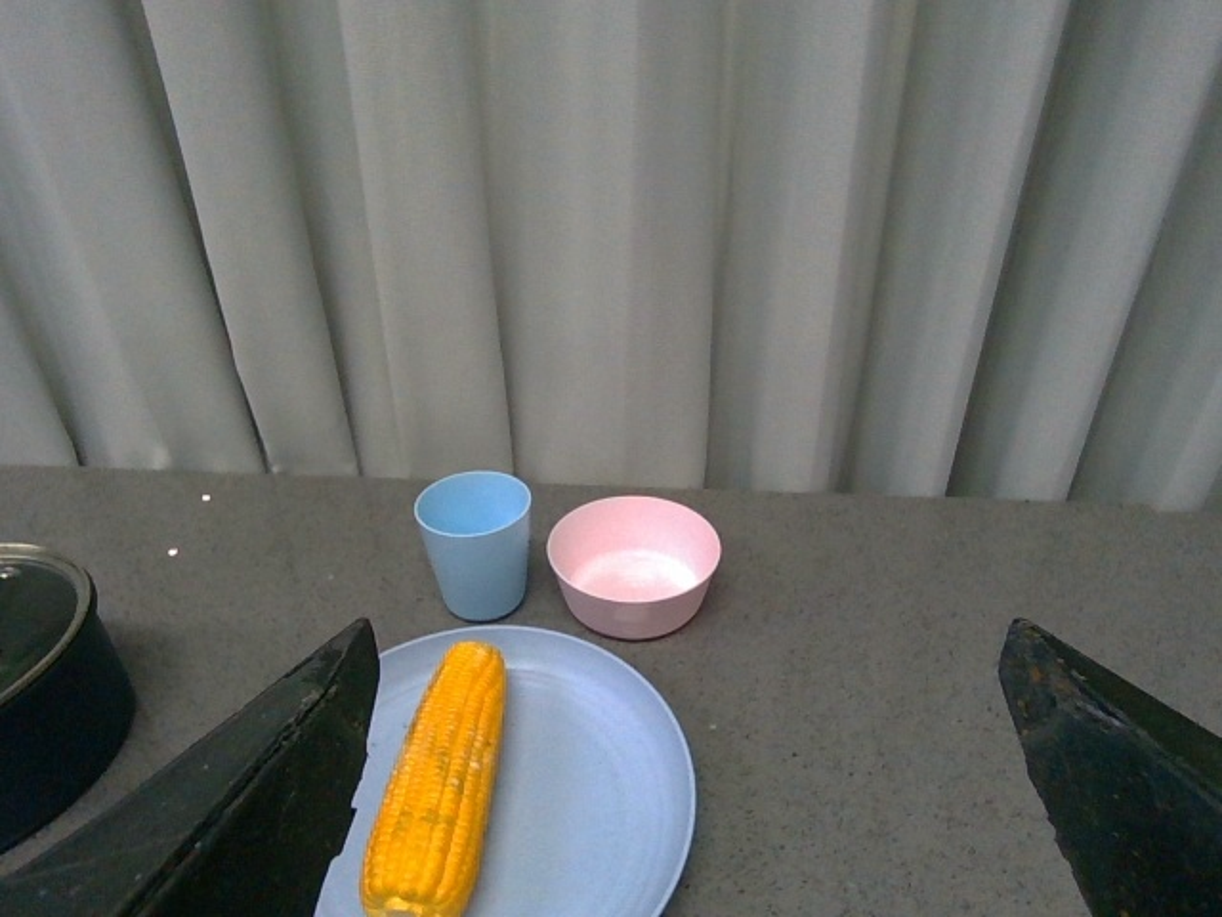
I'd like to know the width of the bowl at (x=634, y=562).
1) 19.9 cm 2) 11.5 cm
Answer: 2
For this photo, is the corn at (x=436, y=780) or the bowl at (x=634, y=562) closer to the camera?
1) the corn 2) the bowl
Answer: 1
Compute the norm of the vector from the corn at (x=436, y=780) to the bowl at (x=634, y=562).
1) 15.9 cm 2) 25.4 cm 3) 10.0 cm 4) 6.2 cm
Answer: 2
